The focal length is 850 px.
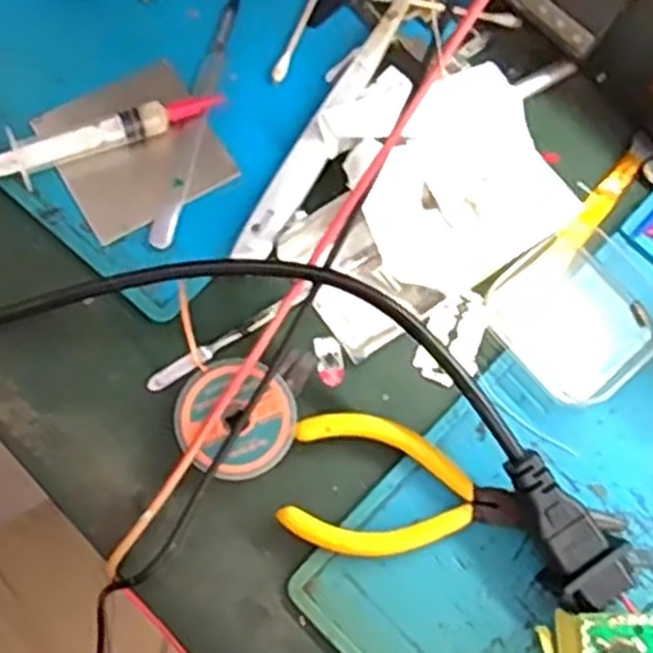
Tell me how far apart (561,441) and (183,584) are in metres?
0.159

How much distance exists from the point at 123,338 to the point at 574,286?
191 mm

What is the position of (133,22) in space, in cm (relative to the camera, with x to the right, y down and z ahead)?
(-8.7, -13.8, 38.2)

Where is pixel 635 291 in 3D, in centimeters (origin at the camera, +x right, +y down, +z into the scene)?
(13.1, -1.5, 36.9)

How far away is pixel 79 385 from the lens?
0.339 metres

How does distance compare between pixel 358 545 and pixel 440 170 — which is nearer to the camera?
pixel 358 545

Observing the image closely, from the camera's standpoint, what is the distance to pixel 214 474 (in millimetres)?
320

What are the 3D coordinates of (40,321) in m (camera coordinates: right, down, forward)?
(-0.117, -0.002, 0.344)

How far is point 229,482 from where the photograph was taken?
1.065 ft

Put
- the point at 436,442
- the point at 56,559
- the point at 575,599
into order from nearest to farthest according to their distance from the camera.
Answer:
the point at 575,599 → the point at 436,442 → the point at 56,559

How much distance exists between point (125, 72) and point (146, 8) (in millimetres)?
33

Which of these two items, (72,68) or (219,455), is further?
(72,68)

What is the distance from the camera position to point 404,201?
0.364 meters

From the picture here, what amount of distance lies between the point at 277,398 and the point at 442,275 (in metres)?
0.090

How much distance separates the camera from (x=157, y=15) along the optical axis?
383 mm

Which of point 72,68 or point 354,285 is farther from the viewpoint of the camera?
point 72,68

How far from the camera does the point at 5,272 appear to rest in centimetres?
34.4

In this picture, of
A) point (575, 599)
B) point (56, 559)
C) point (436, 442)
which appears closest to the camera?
point (575, 599)

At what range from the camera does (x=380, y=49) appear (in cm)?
38.1

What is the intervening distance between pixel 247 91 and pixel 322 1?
59 millimetres

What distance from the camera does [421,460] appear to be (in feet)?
1.093

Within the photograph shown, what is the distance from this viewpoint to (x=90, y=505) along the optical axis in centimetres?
32.7

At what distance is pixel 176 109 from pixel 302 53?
65 mm
